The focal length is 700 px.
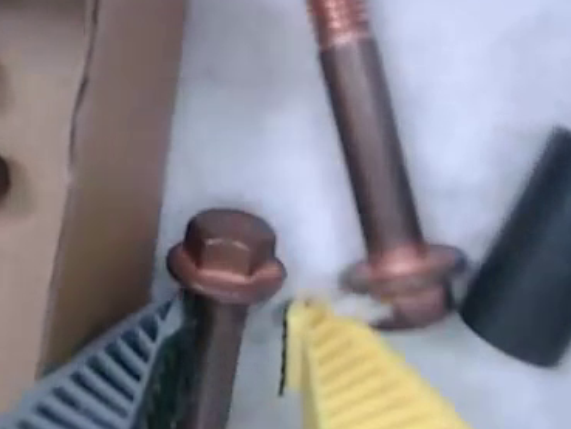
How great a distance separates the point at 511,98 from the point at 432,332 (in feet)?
0.155

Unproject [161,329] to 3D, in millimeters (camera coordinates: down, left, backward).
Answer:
(20, 21, -119)

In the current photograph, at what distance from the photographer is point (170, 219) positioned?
14.5 cm

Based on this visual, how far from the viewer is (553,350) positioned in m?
0.128

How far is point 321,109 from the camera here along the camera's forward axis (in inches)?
5.21

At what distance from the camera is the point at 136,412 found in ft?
0.331

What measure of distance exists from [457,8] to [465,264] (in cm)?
4.6

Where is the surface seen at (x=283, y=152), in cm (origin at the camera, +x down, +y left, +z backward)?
(-1.2, 0.0, -13.6)

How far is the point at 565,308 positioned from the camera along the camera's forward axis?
0.124m

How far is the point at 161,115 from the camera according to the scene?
0.429 feet

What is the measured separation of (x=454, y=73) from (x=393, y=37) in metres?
0.012

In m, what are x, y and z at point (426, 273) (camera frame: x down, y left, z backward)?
(0.010, -0.025, -0.128)

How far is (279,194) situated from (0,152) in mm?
63

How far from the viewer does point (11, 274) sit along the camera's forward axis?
0.159 m

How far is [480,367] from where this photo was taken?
0.141 meters

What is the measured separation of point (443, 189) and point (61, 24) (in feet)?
0.269

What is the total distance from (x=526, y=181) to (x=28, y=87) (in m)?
0.100

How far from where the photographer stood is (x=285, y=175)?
5.41 inches

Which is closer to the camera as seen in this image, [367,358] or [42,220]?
[367,358]
